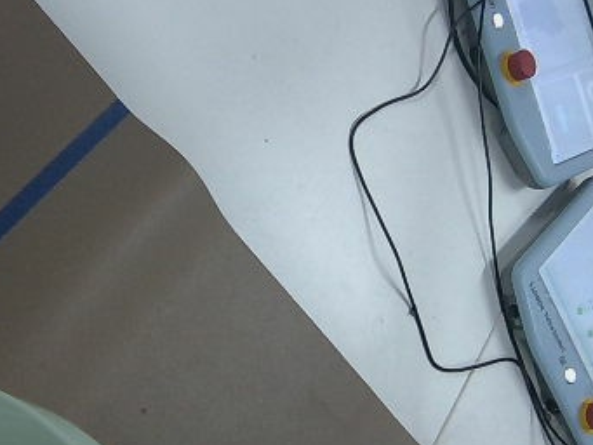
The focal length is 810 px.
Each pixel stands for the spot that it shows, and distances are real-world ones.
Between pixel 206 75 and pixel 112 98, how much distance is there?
179 mm

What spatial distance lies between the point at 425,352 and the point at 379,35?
29.1 cm

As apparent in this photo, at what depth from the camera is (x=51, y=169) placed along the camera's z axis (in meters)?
0.417

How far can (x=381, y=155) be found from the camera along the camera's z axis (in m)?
0.725

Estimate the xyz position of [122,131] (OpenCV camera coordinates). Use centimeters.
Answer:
(-9.5, -5.0, 44.5)

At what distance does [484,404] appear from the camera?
0.758m

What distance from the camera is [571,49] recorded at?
89.8 cm

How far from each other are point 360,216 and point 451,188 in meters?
0.128

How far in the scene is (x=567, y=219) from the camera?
83.5 centimetres

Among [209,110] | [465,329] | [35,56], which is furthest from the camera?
[465,329]

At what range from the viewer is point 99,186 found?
1.417 ft

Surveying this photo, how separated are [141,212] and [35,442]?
23.9 cm

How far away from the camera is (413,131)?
75.6 cm

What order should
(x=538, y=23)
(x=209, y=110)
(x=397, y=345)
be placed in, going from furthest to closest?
(x=538, y=23)
(x=397, y=345)
(x=209, y=110)

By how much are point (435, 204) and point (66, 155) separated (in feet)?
1.379

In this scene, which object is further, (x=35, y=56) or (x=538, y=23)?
(x=538, y=23)

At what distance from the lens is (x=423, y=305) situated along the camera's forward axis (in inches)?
28.69

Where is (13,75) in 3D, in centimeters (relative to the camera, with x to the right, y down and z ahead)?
(-14.4, -7.5, 41.3)

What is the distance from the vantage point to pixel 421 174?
0.755 meters

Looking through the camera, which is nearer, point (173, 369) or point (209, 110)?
point (173, 369)

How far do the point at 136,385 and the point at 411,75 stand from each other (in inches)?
17.82

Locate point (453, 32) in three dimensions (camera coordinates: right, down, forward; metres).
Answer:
(0.156, -0.190, 0.815)

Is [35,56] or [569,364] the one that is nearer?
[35,56]
